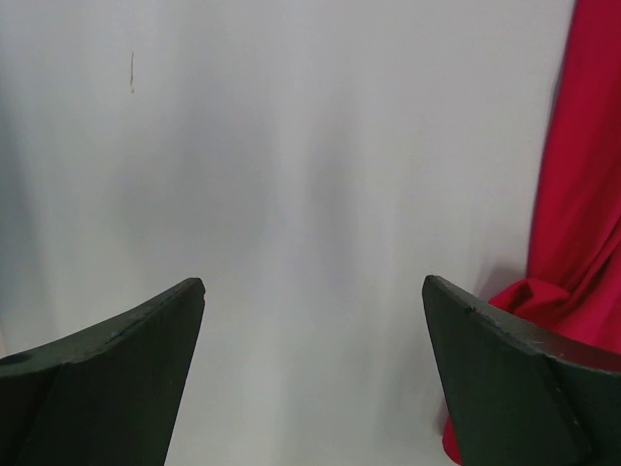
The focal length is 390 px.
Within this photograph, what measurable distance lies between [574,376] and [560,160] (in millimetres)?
295

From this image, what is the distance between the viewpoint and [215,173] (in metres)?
0.27

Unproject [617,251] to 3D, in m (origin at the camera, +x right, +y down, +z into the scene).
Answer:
(0.226, 0.013, 0.282)

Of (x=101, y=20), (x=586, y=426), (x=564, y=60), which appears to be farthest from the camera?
(x=564, y=60)

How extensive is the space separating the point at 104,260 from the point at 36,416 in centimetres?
21.7

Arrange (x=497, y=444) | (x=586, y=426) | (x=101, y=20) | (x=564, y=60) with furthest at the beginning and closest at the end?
1. (x=564, y=60)
2. (x=101, y=20)
3. (x=497, y=444)
4. (x=586, y=426)

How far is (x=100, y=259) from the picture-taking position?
258mm

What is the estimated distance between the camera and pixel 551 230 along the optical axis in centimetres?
30.2

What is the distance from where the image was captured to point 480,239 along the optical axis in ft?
0.99

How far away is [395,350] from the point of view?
0.30 metres

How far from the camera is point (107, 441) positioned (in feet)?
0.27

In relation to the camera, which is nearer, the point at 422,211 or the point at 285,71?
the point at 285,71

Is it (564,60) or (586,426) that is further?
(564,60)

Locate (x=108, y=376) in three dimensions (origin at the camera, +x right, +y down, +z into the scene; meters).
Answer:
(-0.042, 0.030, 0.081)

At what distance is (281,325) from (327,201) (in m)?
0.10

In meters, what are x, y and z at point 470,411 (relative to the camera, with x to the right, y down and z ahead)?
(0.043, 0.048, 0.103)

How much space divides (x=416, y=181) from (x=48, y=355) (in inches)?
10.09

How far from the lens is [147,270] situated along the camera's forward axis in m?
0.26

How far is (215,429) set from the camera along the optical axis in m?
0.28

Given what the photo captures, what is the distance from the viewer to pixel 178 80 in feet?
0.84

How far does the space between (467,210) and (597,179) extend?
10.4 centimetres

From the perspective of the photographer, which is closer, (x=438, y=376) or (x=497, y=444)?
(x=497, y=444)

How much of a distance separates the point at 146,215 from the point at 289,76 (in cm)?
13.3
